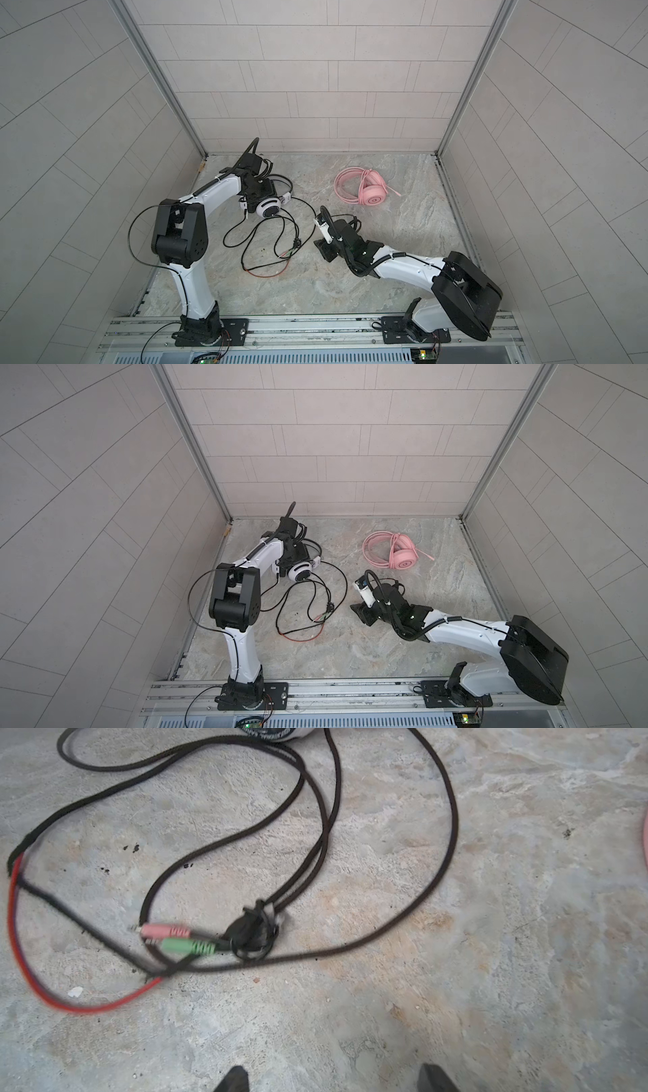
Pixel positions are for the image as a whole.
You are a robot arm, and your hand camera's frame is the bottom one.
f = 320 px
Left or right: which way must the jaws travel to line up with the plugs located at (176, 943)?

Left

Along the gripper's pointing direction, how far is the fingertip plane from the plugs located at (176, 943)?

About 11 centimetres

